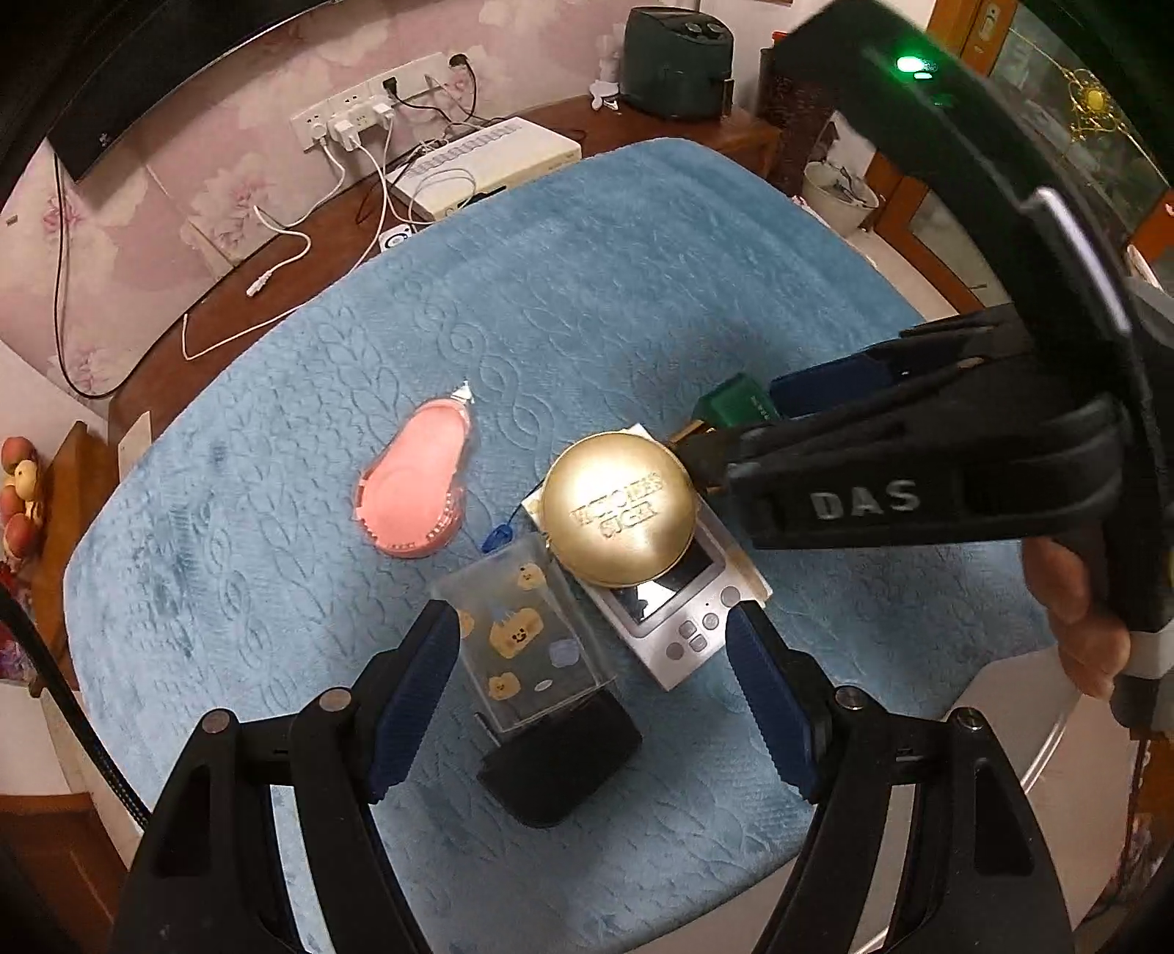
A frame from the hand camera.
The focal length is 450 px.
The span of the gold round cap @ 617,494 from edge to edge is 52 millimeters.
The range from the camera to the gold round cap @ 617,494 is 149 millimeters.
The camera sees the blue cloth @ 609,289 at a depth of 224 millimeters.
